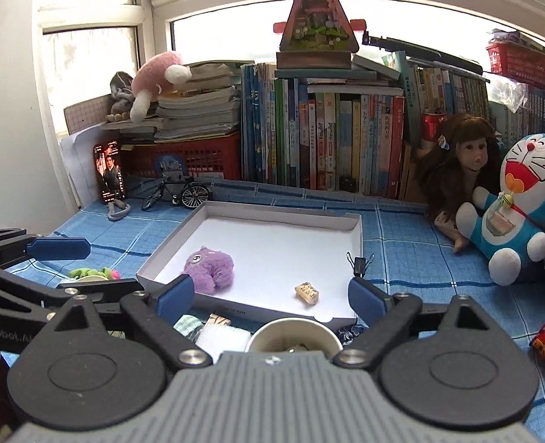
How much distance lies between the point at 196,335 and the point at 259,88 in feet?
1.570

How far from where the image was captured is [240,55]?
69.6 cm

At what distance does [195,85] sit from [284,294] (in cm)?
48.5

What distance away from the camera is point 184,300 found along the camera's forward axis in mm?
121

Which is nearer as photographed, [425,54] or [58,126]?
[425,54]

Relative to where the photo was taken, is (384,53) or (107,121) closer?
(384,53)

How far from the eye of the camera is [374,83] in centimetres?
48.5

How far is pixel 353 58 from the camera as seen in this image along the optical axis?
1.549 feet

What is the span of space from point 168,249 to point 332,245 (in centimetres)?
26.7

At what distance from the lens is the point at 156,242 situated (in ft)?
1.543

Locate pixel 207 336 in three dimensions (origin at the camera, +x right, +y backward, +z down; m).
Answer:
(-0.062, -0.242, 0.111)

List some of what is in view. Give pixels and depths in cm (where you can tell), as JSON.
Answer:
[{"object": "binder clip", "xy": [359, 265], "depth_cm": 34.5}, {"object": "Doraemon plush", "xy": [522, 206]}, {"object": "green plush", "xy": [90, 272]}, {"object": "green checked cloth", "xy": [187, 326], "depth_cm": 26.4}, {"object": "white sponge block", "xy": [223, 338], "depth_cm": 24.0}, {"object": "shallow white box lid", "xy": [355, 236]}]

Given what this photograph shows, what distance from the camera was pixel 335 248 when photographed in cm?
43.0

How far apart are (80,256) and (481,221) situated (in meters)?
0.558

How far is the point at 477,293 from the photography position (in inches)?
12.04

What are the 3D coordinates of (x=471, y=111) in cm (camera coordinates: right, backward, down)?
(45.3, -46.3, -24.6)

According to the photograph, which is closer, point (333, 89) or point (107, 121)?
point (333, 89)

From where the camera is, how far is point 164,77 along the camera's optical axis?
547 millimetres
